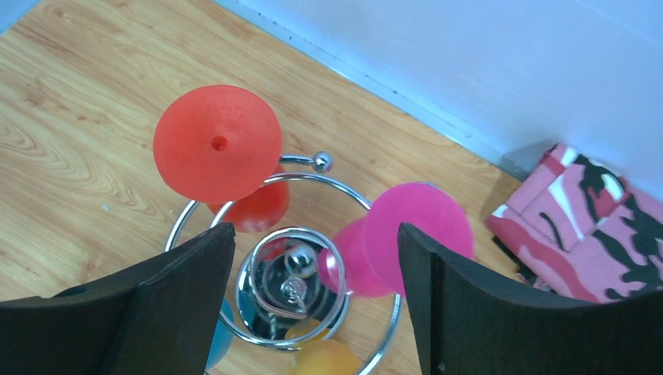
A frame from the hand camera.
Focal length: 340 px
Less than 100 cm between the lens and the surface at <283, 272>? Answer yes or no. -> yes
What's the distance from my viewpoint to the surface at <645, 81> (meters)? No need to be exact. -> I'd say 0.33 m.
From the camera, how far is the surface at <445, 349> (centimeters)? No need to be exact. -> Estimated at 9 cm.
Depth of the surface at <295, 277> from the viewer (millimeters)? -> About 410 mm.
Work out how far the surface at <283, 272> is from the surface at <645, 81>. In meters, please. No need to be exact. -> About 0.43 m, straight-line.
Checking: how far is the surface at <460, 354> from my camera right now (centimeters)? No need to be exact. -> The surface at <460, 354> sits about 8 cm away.
